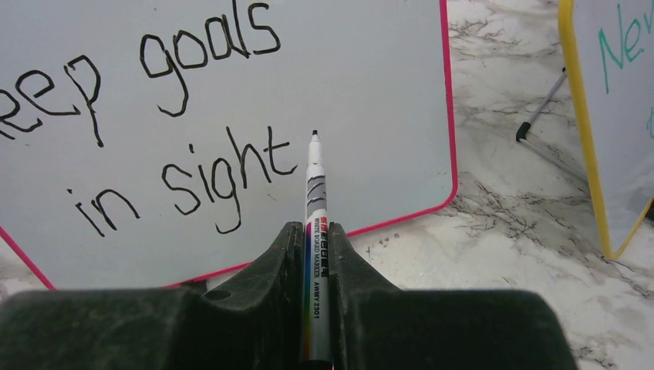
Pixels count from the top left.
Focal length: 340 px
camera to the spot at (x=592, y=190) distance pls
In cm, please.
26.7 cm

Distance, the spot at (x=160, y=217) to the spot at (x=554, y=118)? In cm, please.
46.8 cm

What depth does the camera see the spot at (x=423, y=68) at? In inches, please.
11.2 in

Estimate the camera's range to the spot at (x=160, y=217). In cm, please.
30.9 cm

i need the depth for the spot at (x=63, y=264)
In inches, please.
12.4 in

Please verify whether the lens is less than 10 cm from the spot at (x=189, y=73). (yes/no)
no

